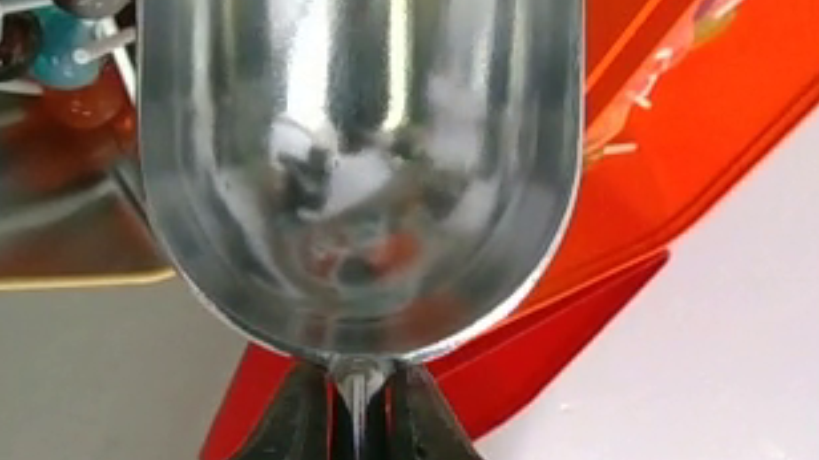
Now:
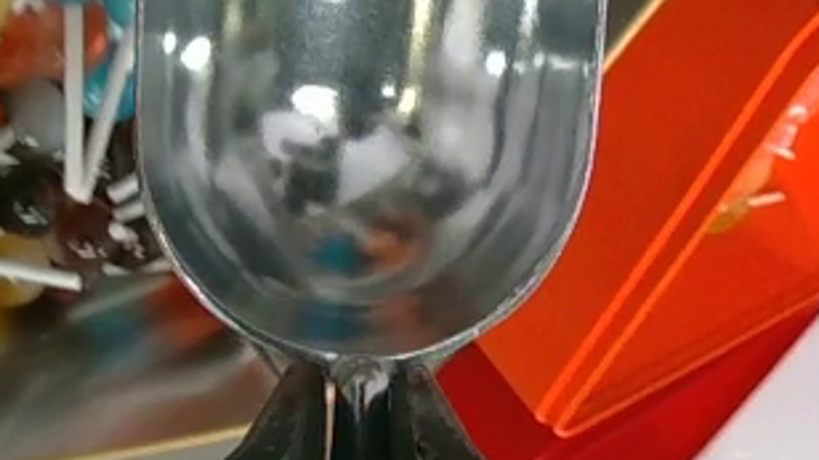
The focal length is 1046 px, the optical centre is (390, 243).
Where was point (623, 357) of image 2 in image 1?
hidden
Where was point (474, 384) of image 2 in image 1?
hidden
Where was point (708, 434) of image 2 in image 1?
[539, 382]
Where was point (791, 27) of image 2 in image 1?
out of view
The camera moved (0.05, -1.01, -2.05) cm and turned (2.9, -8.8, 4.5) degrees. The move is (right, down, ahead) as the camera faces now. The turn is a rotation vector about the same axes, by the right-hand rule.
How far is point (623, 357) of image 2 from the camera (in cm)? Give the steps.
Match in image 1: hidden, so can't triangulate
Estimated depth ≈ 38.3 cm
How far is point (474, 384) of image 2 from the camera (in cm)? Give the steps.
Match in image 1: hidden, so can't triangulate
Estimated depth ≈ 40.2 cm
